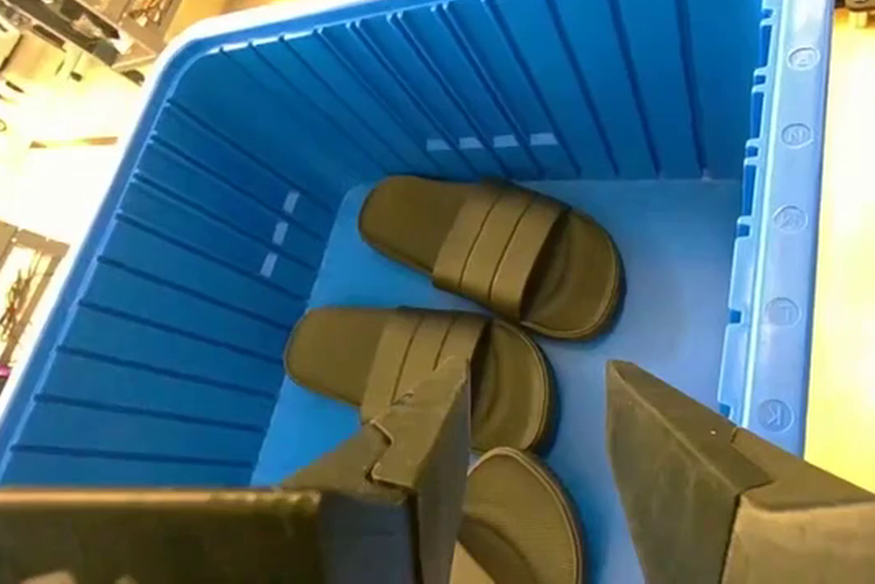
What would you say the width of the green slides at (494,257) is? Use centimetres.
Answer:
roughly 9.8 centimetres
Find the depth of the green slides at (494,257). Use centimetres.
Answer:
roughly 39.6 centimetres
